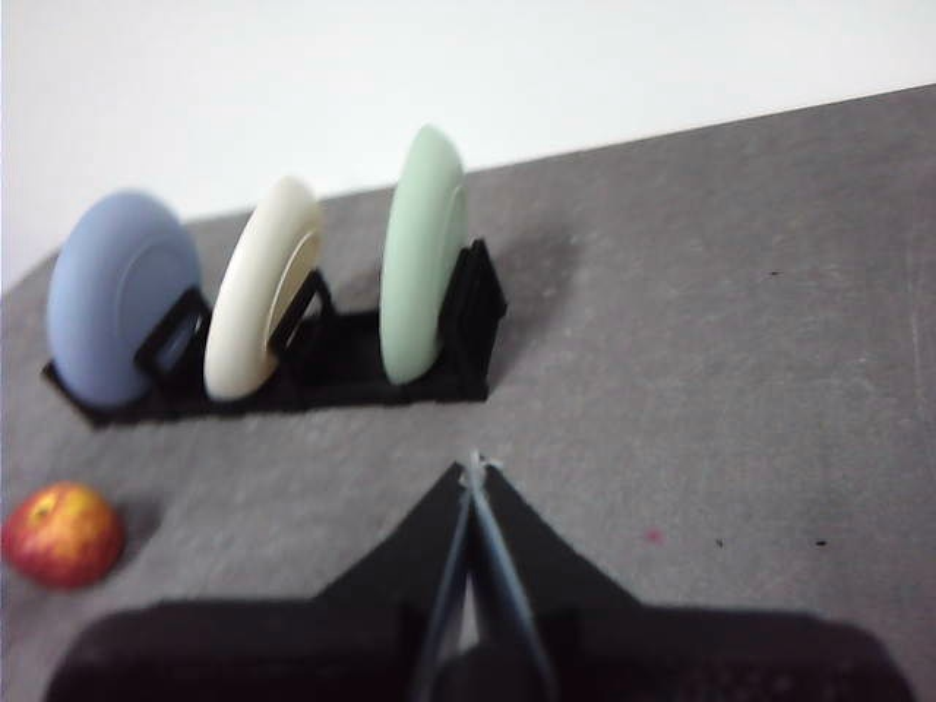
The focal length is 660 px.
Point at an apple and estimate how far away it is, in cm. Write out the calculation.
Location: (63, 537)
Edges: (25, 500), (101, 576)
Size in the image = sqrt((101 - 25)^2 + (576 - 500)^2) = 107 px
Physical size ≈ 7.6 cm
Distance from the camera = focal length * physical size / size in the image = 660 * 7.6 / 107 = 46.9 cm
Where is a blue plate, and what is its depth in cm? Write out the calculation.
Location: (127, 259)
Edges: (69, 390), (161, 203)
Size in the image = sqrt((161 - 69)^2 + (390 - 203)^2) = 208 px
Physical size ≈ 17.3 cm
Distance from the camera = focal length * physical size / size in the image = 660 * 17.3 / 208 = 54.9 cm
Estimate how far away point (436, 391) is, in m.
0.518
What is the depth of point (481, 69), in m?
0.740
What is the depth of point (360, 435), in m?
0.527
